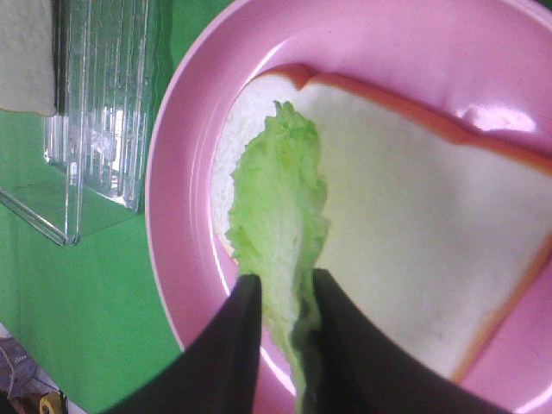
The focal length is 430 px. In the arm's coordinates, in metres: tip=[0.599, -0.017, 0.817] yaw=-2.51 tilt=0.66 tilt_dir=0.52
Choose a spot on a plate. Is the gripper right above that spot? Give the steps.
Plate: pixel (472, 59)
Where the gripper would land: (353, 247)
Offset right in the picture ~ 0.024 m
Offset up in the picture ~ 0.065 m
Picture right, in the arm's axes = (cos(yaw), sin(yaw)) = (cos(-2.51), sin(-2.51)) = (-0.807, -0.590)
Picture up, in the arm's axes = (-sin(yaw), cos(yaw)) = (0.590, -0.807)
Move = offset right * picture right + offset up * picture up = 0.024 * (-0.807, -0.590) + 0.065 * (0.590, -0.807) = (0.019, -0.067) m
New position = tip + move = (0.599, -0.017) + (0.019, -0.067) = (0.618, -0.084) m
Length of the move = sqrt(0.019**2 + (-0.067)**2) = 0.070 m
Lined up (within 0.02 m)? 0.070 >= 0.02, so no
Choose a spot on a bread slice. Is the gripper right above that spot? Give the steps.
Bread slice: pixel (437, 210)
Where the gripper would land: (353, 247)
Offset right in the picture ~ 0.027 m
Offset up in the picture ~ 0.020 m
Picture right, in the arm's axes = (cos(yaw), sin(yaw)) = (cos(-2.51), sin(-2.51)) = (-0.807, -0.590)
Picture up, in the arm's axes = (-sin(yaw), cos(yaw)) = (0.590, -0.807)
Move = offset right * picture right + offset up * picture up = 0.027 * (-0.807, -0.590) + 0.020 * (0.590, -0.807) = (-0.010, -0.032) m
New position = tip + move = (0.599, -0.017) + (-0.010, -0.032) = (0.589, -0.049) m
Length of the move = sqrt((-0.010)**2 + (-0.032)**2) = 0.034 m
Lined up (within 0.02 m)? 0.034 >= 0.02, so no
